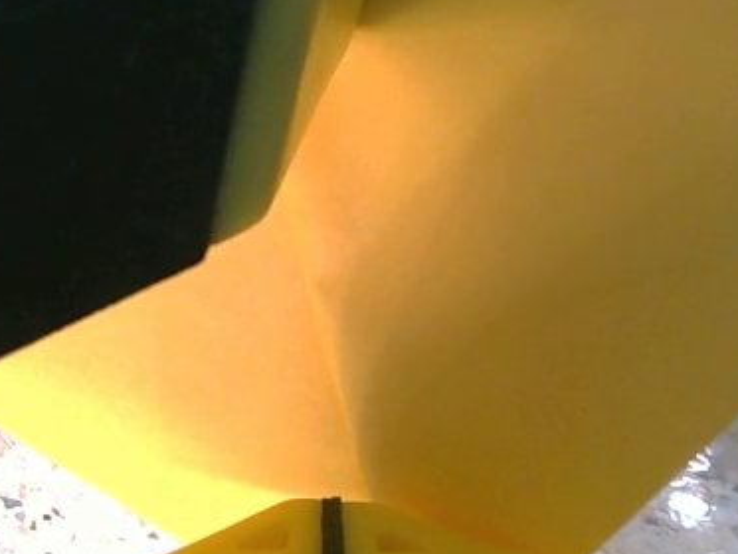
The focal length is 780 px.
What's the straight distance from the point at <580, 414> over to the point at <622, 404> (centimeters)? 0.5
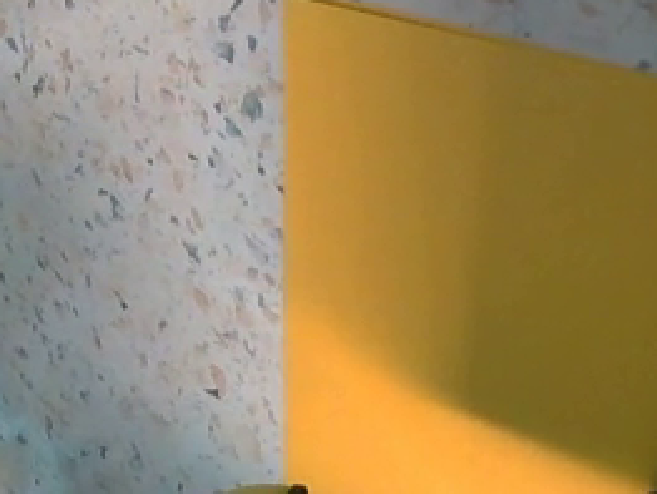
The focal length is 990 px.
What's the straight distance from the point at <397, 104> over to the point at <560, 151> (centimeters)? 2.0
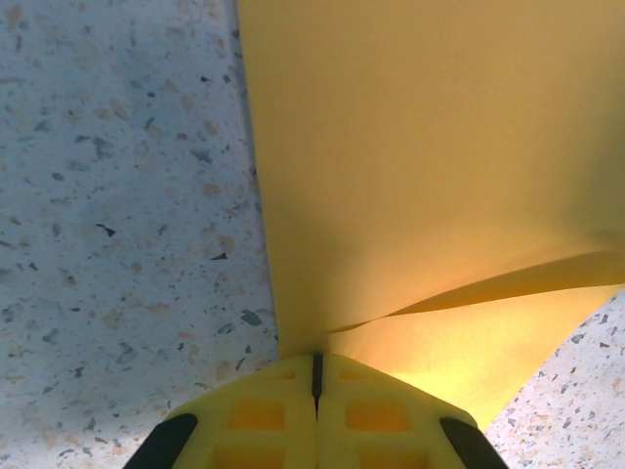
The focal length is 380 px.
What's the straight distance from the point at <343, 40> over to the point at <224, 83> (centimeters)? 2.3
